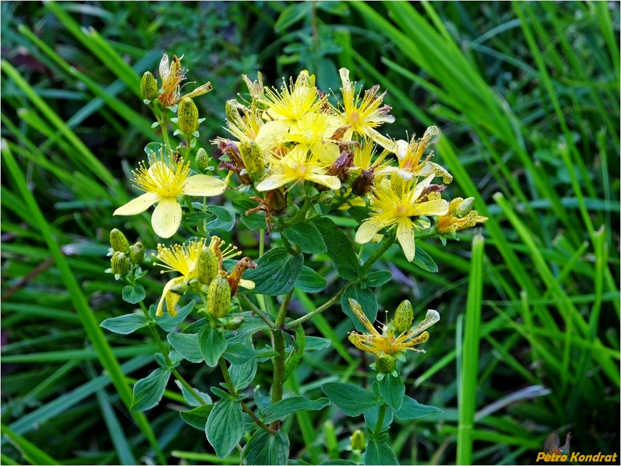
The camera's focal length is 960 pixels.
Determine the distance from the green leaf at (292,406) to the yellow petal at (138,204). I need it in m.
0.055 m
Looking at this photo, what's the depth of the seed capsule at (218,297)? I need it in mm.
186 mm
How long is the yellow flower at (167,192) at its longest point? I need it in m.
0.024 m
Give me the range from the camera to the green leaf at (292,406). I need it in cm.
20.8 cm
